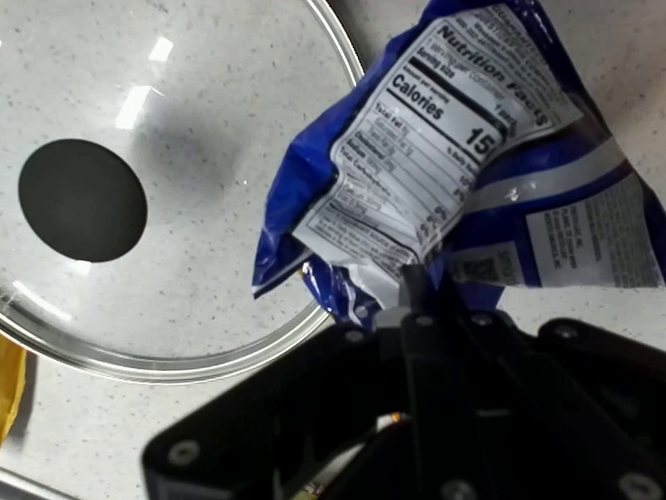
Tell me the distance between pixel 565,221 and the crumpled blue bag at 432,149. Around 0.046 meters
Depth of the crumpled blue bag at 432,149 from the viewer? Around 0.148 meters
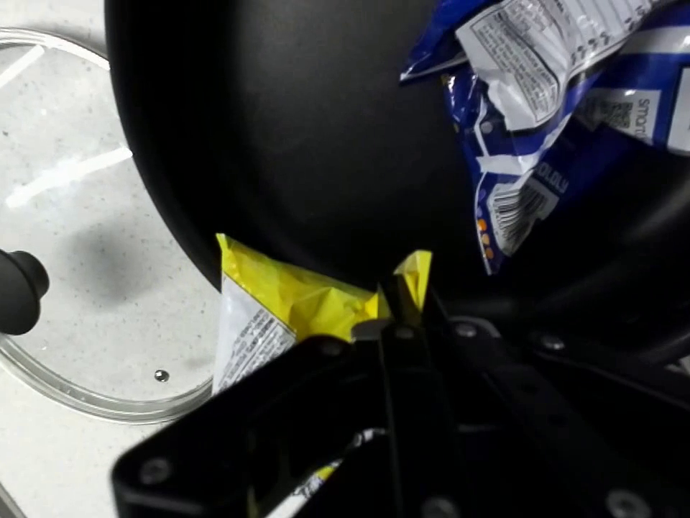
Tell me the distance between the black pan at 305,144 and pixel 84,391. Around 0.287 meters
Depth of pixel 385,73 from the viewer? Around 0.246 meters
